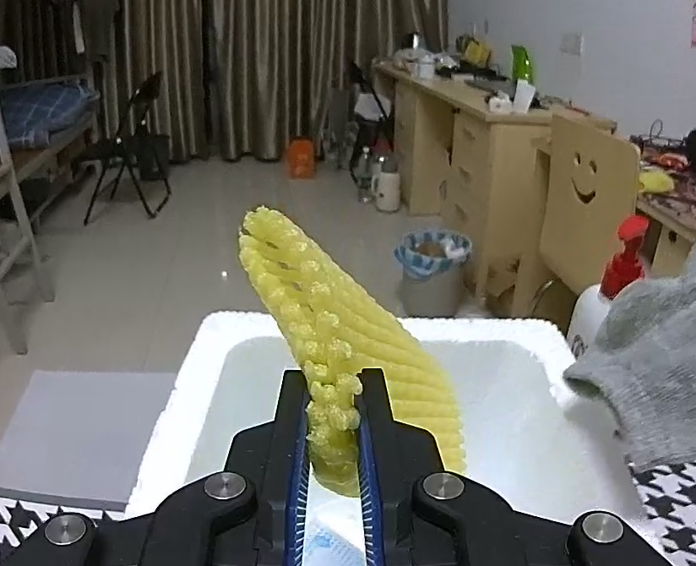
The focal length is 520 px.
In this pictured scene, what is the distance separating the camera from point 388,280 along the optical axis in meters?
2.18

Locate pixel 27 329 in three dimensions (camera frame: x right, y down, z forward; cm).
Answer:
(-123.2, 19.6, 173.3)

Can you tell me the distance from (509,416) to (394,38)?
370.9 centimetres

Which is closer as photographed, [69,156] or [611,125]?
[611,125]

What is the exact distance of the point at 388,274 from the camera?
2209mm

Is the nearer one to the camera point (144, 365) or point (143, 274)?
point (144, 365)

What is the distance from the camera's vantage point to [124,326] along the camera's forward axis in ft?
5.93

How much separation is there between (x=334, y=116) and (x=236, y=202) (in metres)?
0.91

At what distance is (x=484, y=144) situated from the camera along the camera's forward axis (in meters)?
1.77

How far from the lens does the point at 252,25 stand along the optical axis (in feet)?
10.59

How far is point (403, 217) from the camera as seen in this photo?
9.044 ft

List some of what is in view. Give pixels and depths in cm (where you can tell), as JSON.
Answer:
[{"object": "yellow foam net", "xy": [353, 337]}, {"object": "open white foam box", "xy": [191, 379], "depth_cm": 20.6}]

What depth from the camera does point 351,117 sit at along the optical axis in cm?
318.3

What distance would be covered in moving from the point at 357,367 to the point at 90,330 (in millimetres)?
1905

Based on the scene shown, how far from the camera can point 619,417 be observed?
5.59 inches

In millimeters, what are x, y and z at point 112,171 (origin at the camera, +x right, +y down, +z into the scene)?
(-1566, -725, 3160)

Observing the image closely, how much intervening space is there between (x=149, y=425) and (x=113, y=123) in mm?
3533

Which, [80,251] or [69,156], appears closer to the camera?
[80,251]
